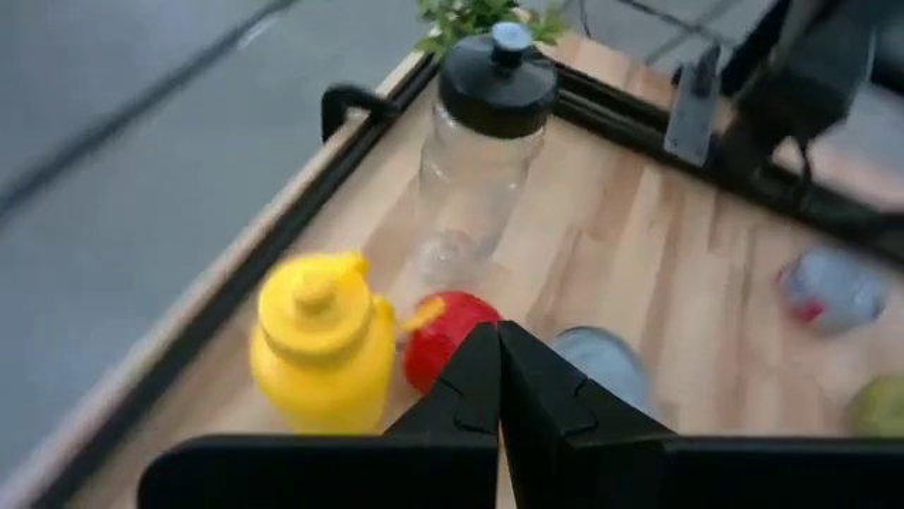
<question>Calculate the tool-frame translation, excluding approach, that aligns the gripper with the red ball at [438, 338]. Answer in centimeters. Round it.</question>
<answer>2 left, 10 down</answer>
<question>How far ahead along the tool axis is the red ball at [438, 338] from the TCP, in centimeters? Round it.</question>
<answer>17</answer>
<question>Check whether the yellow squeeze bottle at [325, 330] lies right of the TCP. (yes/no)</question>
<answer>no</answer>
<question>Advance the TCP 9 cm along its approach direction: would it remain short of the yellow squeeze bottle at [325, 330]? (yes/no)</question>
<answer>no</answer>
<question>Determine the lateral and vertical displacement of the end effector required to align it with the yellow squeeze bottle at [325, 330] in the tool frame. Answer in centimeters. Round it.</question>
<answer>6 left, 4 down</answer>
